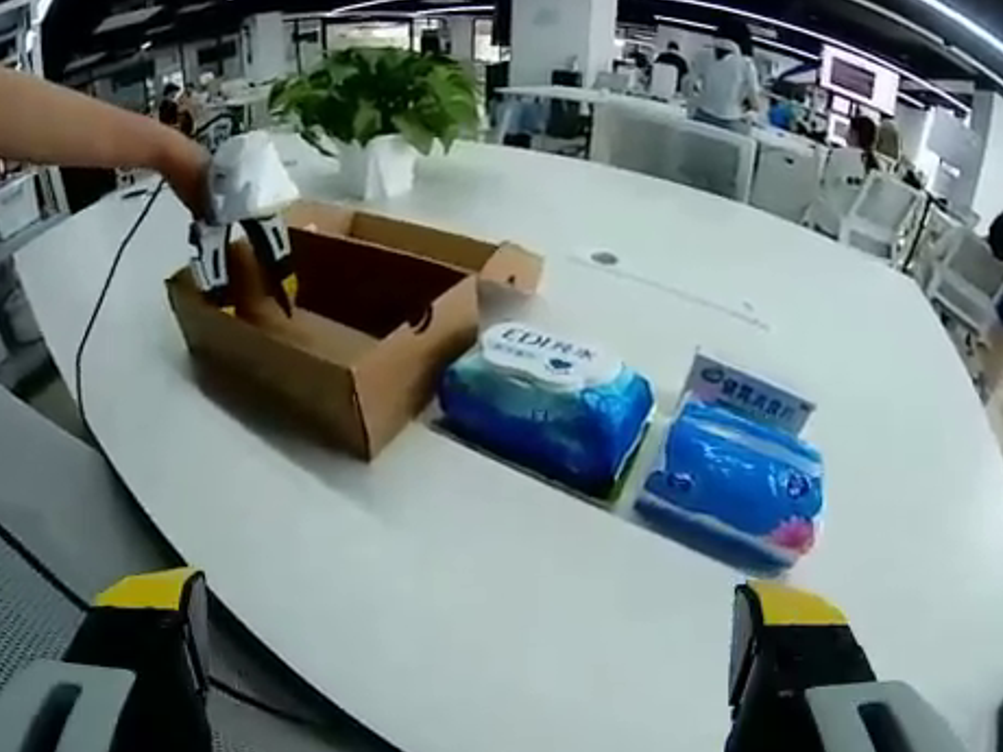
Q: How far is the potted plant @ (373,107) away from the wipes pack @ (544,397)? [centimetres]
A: ~58.5 cm
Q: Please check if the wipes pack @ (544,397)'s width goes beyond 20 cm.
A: No
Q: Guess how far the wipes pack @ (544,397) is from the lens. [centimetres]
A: ~31.1 cm
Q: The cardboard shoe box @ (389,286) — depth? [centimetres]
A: ~43.8 cm
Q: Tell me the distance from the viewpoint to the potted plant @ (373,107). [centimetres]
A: ~63.9 cm
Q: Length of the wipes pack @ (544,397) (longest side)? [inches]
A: ~5.7 in
